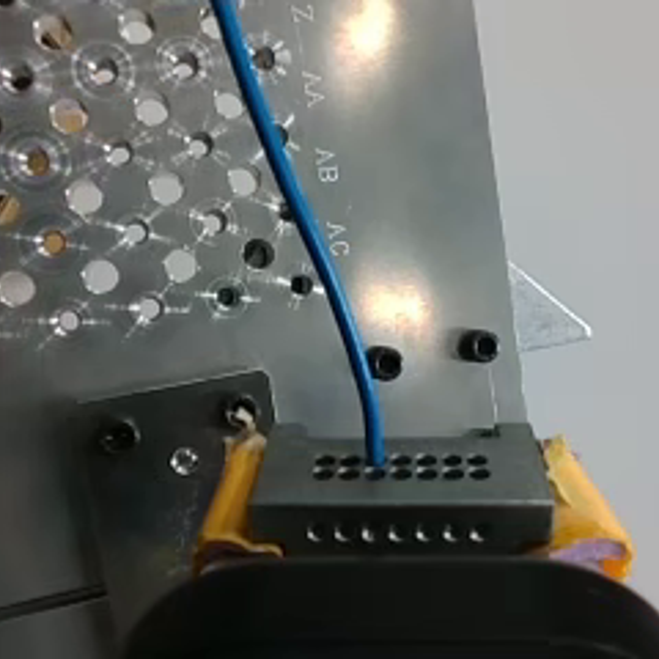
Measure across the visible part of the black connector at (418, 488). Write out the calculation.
Real span ≈ 3.9 cm
Edges: (256, 488), (547, 488)
Span in pixels = 547 - 256 = 291 px
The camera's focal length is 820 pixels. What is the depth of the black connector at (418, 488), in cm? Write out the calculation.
Distance from the camera = focal length * real span / span in pixels = 820 * 3.9 / 291 = 11.0 cm
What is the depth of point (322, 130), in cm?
22.4
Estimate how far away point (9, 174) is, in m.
0.203
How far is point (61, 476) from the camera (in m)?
0.211
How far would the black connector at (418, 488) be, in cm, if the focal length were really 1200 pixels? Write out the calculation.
Distance from the camera = focal length * real span / span in pixels = 1200 * 3.9 / 291 = 16.1 cm
